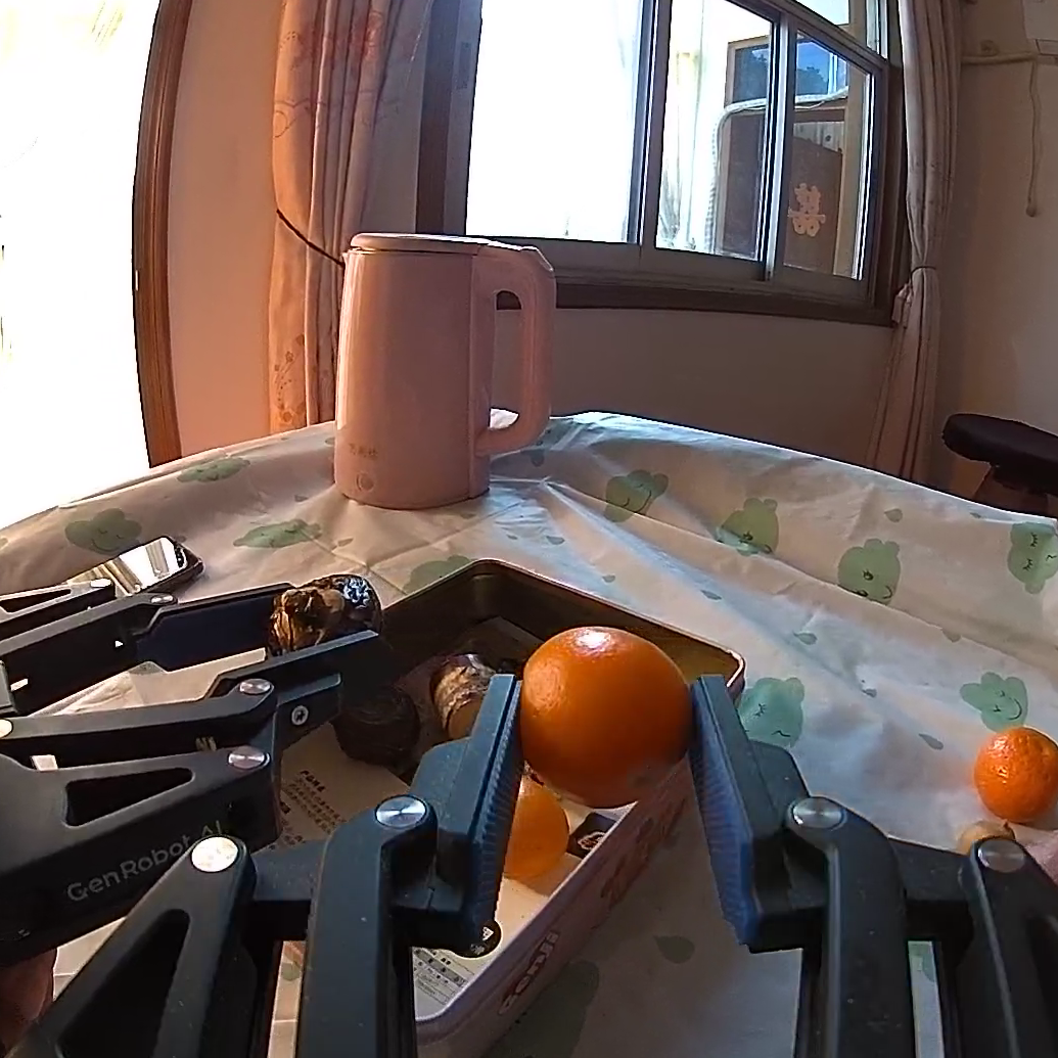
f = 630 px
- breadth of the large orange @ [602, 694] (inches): 1.2
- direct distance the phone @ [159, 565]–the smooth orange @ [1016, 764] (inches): 19.8
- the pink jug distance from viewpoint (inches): 18.5
